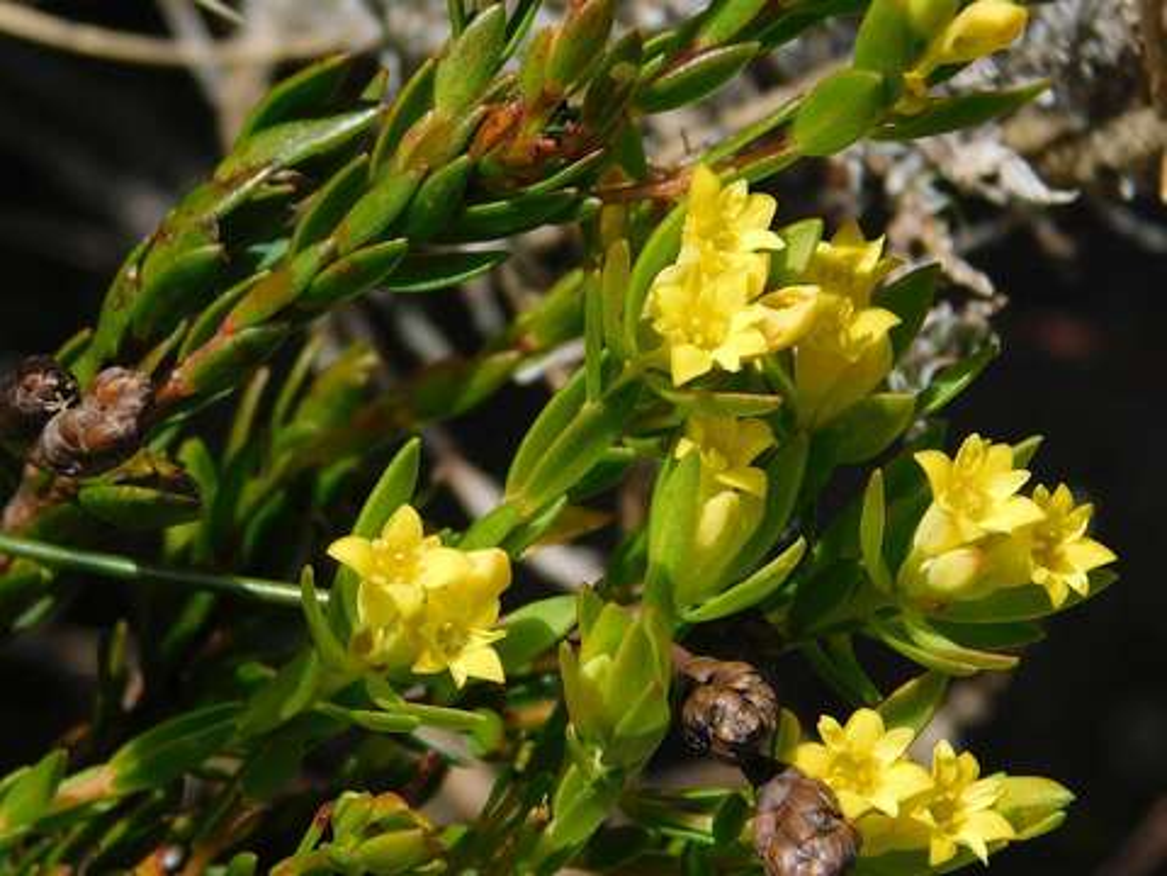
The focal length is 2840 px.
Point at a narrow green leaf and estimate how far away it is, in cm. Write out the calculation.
Position in the image: (959, 113)
Edge pixels: (874, 135), (1049, 86)
Size in pixels = sqrt((1049 - 874)^2 + (135 - 86)^2) = 182 px
Real size: about 1.2 cm
Distance = focal length * real size / size in pixels = 2840 * 1.2 / 182 = 18.7 cm
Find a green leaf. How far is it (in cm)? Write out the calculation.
Position in the image: (373, 526)
Edge pixels: (334, 629), (414, 439)
Size in pixels = sqrt((414 - 334)^2 + (629 - 439)^2) = 206 px
Real size: about 1.3 cm
Distance = focal length * real size / size in pixels = 2840 * 1.3 / 206 = 17.9 cm
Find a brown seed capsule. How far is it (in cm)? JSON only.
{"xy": [98, 427], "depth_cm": 17.8}
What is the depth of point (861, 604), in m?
0.188
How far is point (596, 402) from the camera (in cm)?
18.5
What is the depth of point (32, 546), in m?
0.194
